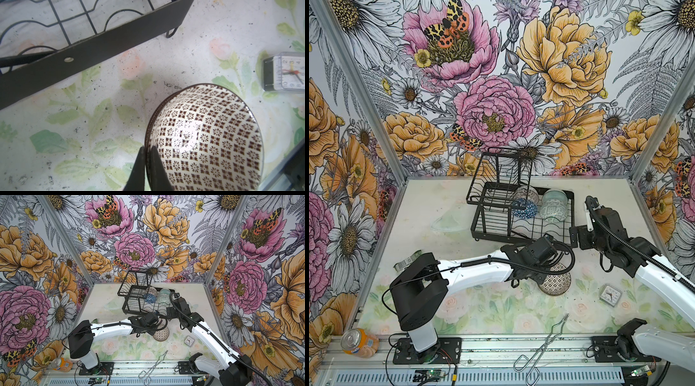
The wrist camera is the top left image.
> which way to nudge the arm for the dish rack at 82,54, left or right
Left.
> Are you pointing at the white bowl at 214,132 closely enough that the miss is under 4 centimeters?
No.
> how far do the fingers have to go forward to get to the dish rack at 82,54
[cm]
5.8 centimeters.
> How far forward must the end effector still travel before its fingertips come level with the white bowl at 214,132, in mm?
38 millimeters.
